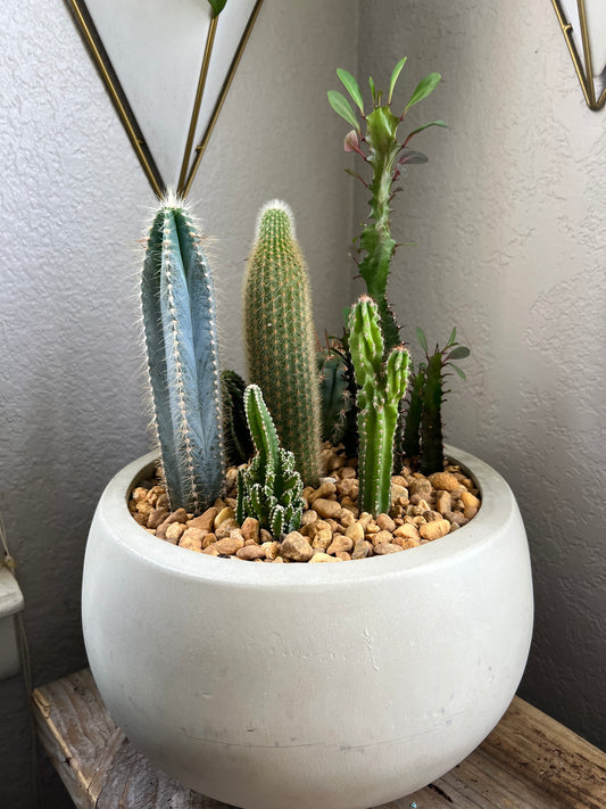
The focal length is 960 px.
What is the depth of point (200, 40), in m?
0.732
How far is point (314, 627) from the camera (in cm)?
49.7
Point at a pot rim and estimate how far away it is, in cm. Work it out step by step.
Pixel: (309, 572)
Edges: (118, 542), (504, 531)
Span in pixels = sqrt((504 - 118)^2 + (542 - 531)^2) = 386 px
Physical span ≈ 21.5 cm
Depth = focal length * physical span / span in pixels = 960 * 21.5 / 386 = 53.5 cm
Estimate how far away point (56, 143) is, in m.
0.694
